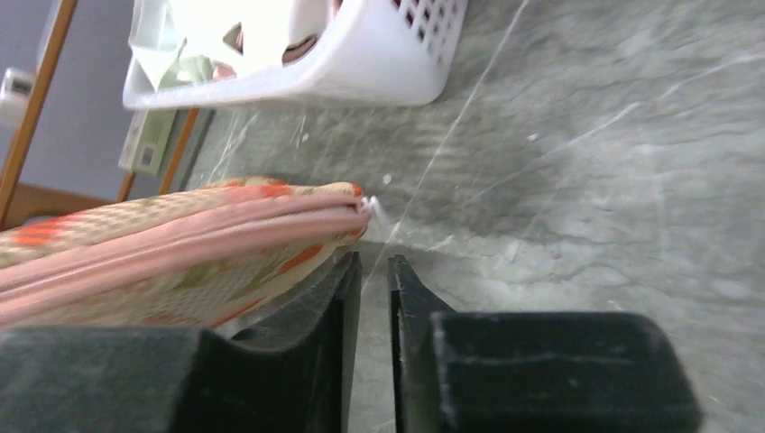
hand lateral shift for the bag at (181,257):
5.6 centimetres left
